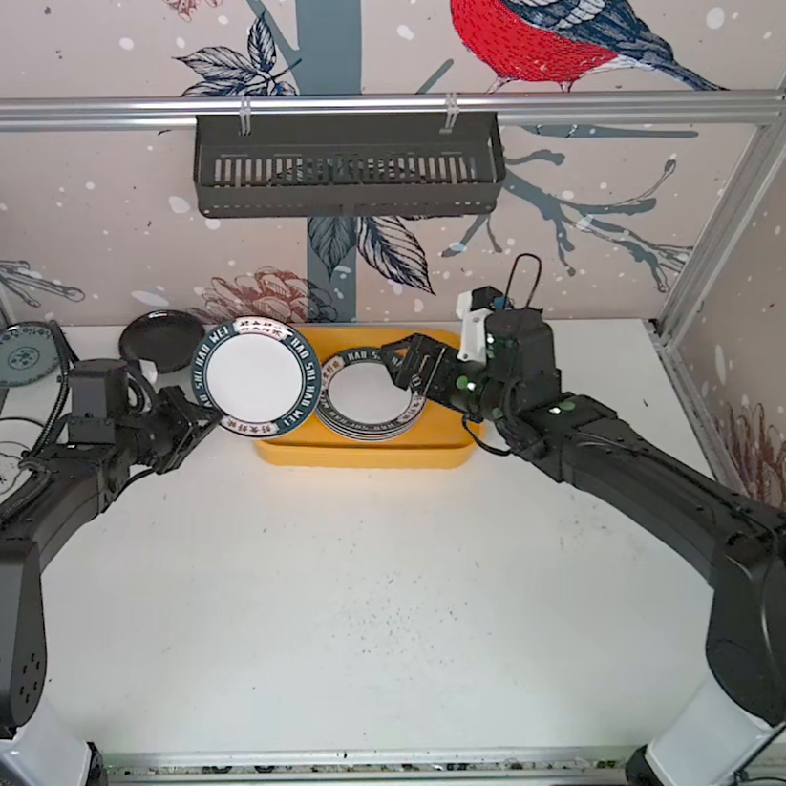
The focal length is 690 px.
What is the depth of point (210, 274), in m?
1.187
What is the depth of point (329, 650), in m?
0.874
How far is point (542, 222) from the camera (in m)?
1.110
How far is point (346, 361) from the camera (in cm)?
113.7
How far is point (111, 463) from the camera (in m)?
0.706
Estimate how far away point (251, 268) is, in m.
1.181
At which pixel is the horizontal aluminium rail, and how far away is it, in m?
(487, 112), 0.918 m
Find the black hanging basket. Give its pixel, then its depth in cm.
(287, 171), 106.7 cm
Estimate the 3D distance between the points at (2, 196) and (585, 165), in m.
0.885
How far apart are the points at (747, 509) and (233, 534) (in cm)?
64.3
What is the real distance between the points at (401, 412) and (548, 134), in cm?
45.8
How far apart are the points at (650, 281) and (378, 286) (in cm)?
46.9
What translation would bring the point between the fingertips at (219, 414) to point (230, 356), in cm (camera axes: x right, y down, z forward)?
1.1, -7.9, 4.1
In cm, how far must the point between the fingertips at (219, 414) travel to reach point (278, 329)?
15.3
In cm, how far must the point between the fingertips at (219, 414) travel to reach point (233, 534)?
18.0
